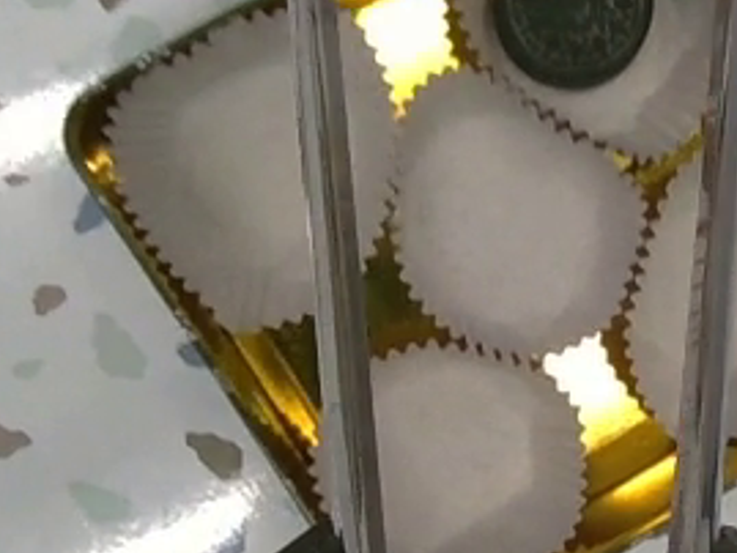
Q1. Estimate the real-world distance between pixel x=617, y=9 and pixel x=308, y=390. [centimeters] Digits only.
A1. 13.6

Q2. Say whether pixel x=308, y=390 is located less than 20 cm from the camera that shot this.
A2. no

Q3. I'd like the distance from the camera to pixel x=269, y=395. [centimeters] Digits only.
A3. 29.0

